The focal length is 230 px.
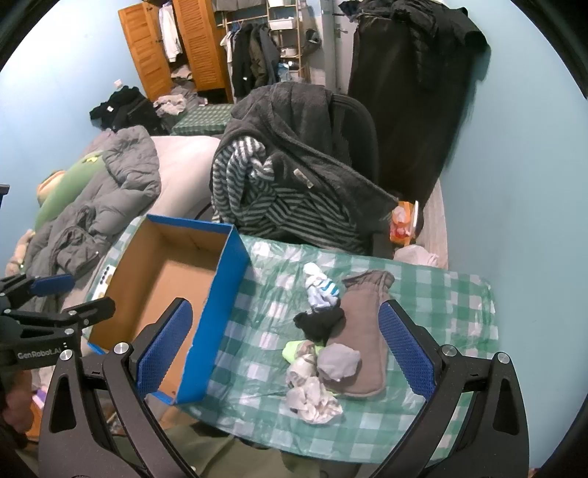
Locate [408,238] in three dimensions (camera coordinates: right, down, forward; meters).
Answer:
(0.532, -0.002, 0.873)

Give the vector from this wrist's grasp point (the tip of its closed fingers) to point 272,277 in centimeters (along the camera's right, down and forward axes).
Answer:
(-2.5, 3.8, 30.5)

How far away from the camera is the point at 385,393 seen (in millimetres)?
286

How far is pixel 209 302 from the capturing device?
30.9 centimetres

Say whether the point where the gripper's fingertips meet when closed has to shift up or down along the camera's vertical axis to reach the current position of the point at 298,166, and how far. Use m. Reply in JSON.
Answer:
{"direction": "up", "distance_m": 0.215}

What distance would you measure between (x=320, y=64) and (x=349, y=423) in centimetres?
260.4

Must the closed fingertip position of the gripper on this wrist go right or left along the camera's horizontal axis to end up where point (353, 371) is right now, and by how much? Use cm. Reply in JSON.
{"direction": "right", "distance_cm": 9.6}

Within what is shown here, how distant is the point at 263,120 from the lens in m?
0.517

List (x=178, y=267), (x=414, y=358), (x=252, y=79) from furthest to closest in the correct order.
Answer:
(x=252, y=79), (x=178, y=267), (x=414, y=358)

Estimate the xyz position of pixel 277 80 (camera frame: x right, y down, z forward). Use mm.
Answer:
(-65, -1423, 1691)

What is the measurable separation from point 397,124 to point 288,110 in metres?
0.566

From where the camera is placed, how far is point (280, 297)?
411mm

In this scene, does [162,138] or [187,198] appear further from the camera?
[162,138]

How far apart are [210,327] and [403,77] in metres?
0.979

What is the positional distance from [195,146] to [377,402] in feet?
4.623

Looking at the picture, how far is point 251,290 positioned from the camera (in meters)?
0.424

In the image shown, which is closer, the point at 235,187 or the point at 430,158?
the point at 235,187

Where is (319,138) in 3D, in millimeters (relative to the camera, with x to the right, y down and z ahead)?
(88, -252, 530)

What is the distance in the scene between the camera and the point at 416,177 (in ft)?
3.202

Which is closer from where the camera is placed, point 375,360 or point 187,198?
point 375,360

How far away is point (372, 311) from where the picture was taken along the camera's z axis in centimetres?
31.9

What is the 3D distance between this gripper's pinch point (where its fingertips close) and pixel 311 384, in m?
0.230

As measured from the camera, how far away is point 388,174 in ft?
3.386

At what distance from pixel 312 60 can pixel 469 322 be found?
8.090 ft

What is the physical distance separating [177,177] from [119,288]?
838mm

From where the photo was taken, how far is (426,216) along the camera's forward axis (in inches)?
40.94

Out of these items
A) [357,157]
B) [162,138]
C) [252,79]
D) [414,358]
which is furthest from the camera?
[252,79]
